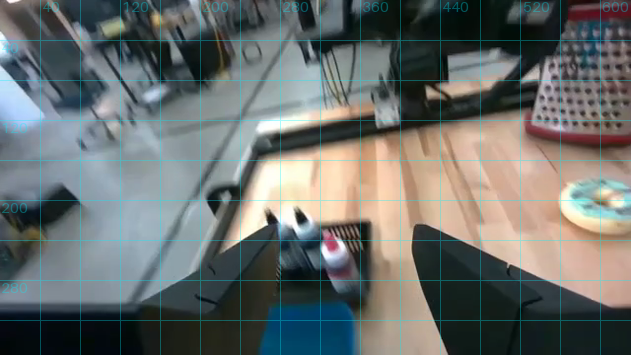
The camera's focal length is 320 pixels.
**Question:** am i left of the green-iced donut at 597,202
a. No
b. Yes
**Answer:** b

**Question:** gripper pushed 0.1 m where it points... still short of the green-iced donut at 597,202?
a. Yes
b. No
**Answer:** a

